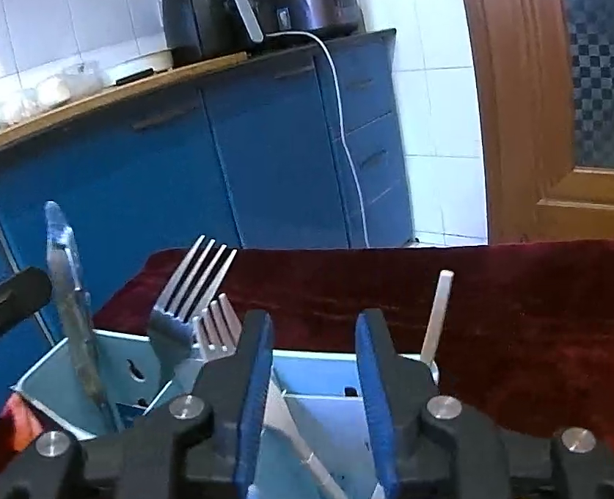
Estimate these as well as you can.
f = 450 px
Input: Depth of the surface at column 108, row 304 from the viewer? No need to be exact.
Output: ~46 cm.
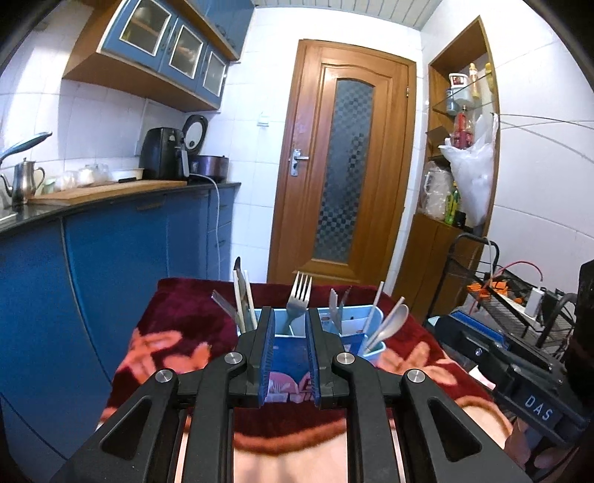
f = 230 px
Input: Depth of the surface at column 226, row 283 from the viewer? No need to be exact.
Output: ~53 cm.
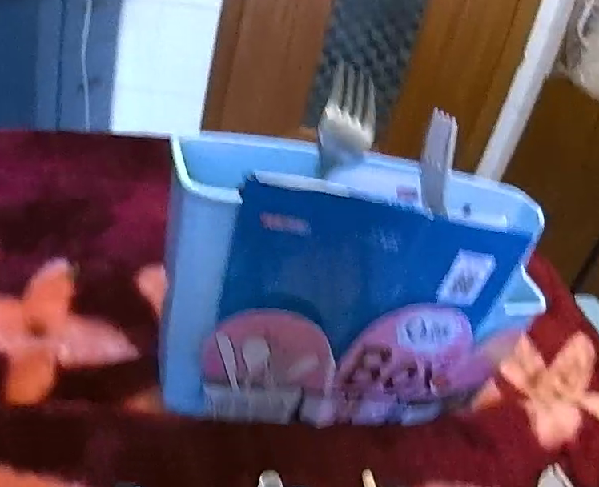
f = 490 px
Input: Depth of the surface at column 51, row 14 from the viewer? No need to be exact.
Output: ~91 cm.
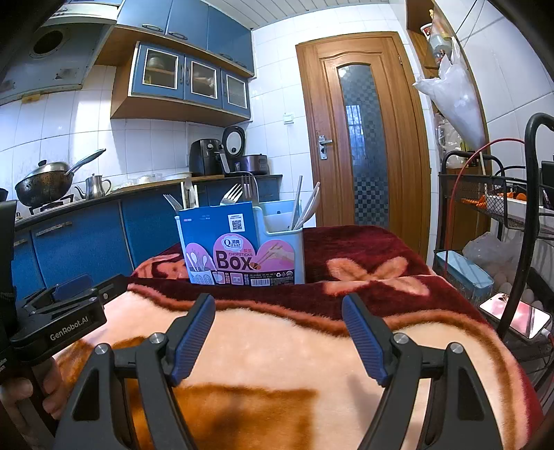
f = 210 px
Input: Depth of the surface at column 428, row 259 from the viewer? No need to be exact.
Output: ~126 cm.
